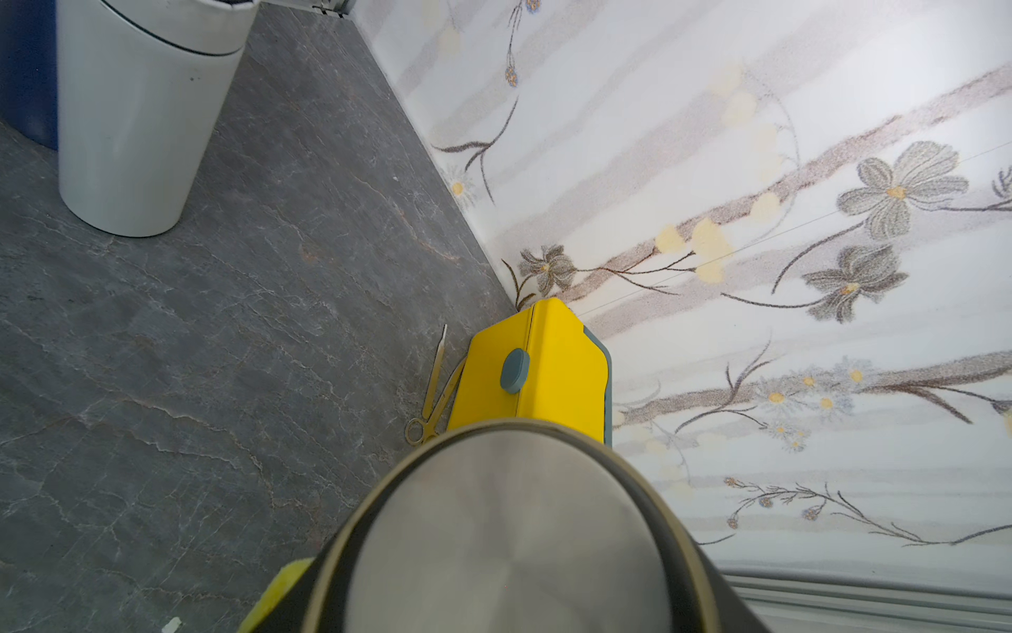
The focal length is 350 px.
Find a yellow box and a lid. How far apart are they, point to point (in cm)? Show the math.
Yellow box: pixel (556, 370), depth ≈ 38.4 cm
Lid: pixel (205, 27), depth ≈ 15.4 cm
Offset across the image ≈ 25.2 cm
Depth offset = 38.4 − 15.4 = 23.0 cm
Distance = √(offset across the image² + depth offset²) = √(25.2² + 23.0²) = 34.1 cm
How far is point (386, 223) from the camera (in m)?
0.443
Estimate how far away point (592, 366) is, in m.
0.443
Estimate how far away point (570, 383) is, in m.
0.394
